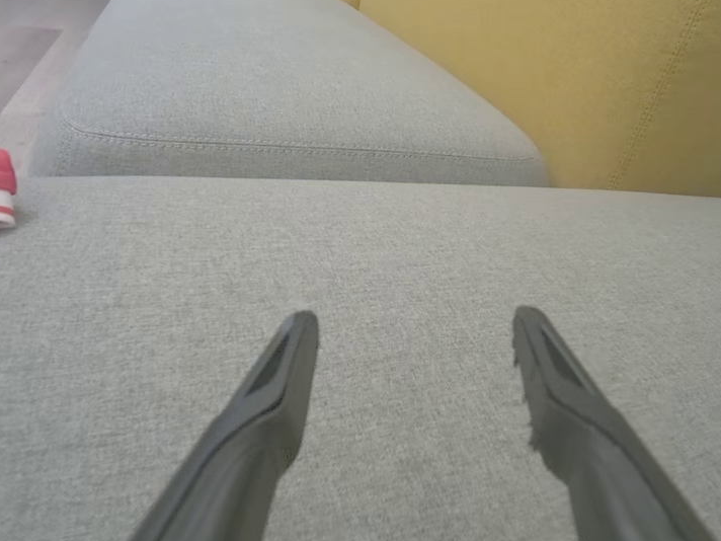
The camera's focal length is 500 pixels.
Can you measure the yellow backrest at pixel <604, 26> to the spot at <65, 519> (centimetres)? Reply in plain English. Somewhere around 67.0 cm.
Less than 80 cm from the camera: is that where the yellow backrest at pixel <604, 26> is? yes
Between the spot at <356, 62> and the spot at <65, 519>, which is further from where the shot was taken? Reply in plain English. The spot at <356, 62> is more distant.
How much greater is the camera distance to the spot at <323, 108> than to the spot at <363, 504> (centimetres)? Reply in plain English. Something like 38.4 cm.
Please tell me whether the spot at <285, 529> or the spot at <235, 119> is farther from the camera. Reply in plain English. The spot at <235, 119> is the more distant one.
